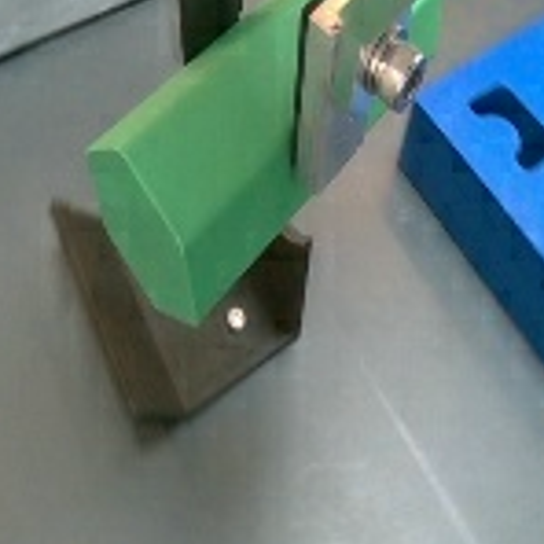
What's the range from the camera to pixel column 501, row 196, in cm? 33.6 centimetres
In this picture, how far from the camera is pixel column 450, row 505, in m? 0.313 metres
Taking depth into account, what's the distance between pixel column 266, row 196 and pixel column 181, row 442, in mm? 211 millimetres
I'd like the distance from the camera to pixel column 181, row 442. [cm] 31.9 centimetres
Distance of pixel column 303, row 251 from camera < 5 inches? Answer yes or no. No
